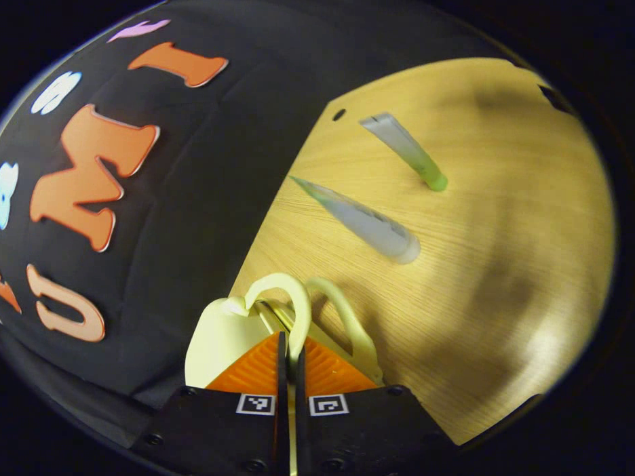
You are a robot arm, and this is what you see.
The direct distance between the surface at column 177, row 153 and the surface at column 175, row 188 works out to 4.2 inches.
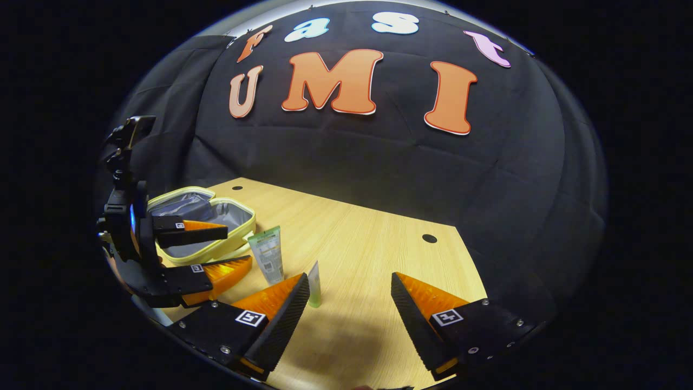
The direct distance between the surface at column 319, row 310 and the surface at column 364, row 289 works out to 4.3 inches.
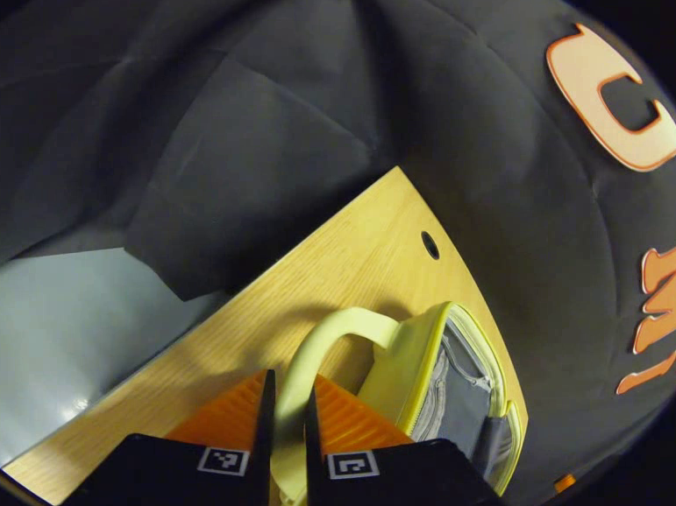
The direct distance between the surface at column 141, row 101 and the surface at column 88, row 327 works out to 27.4 inches.
